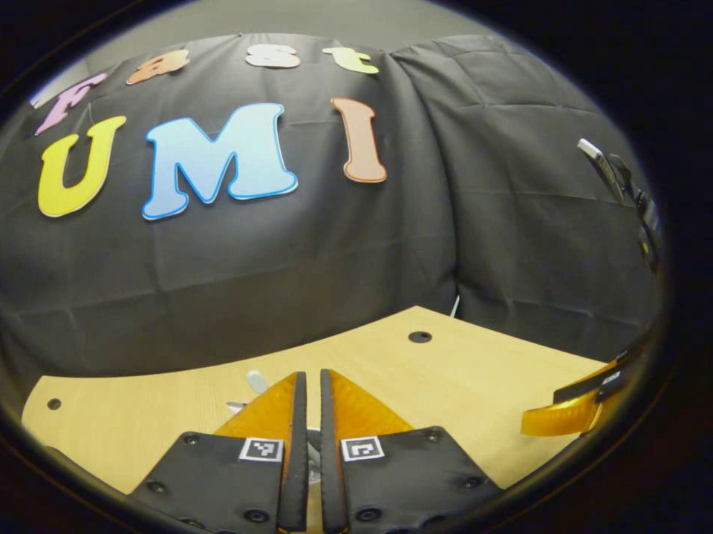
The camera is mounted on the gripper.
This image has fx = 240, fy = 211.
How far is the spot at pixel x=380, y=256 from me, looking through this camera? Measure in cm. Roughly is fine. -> 67 cm
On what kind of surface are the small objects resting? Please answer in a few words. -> A light wooden tabletop.
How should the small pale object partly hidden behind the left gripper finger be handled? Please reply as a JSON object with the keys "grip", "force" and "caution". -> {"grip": "pinch between the two fingertips", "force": "gentle", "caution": "obtain a clear view of the object before closing the fingers"}
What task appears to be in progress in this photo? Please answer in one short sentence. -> A gripper appears to be positioned to manipulate small objects in front of it.
